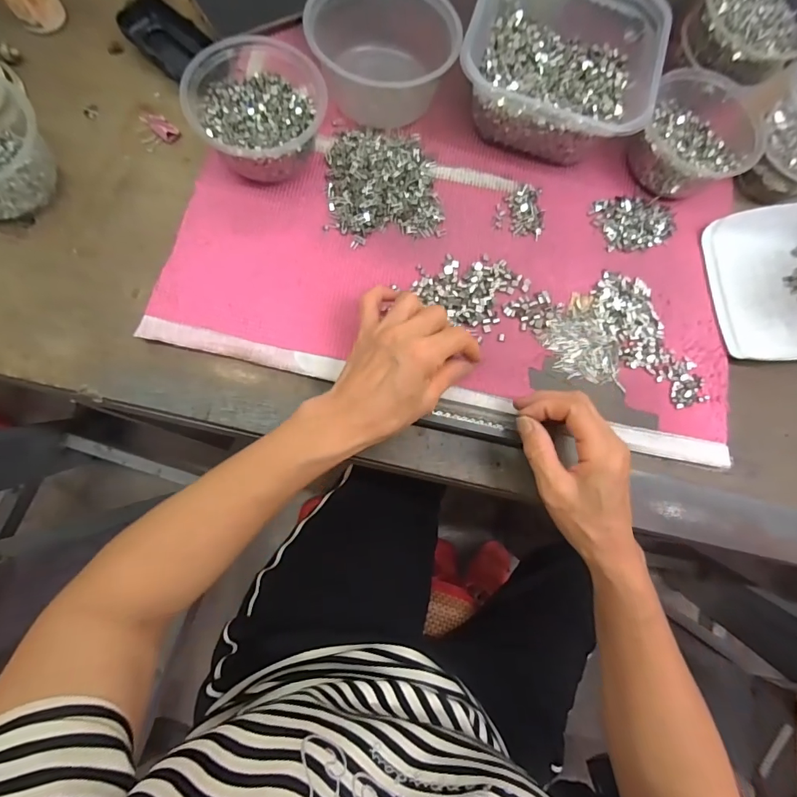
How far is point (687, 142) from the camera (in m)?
0.402
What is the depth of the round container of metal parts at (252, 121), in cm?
38.7
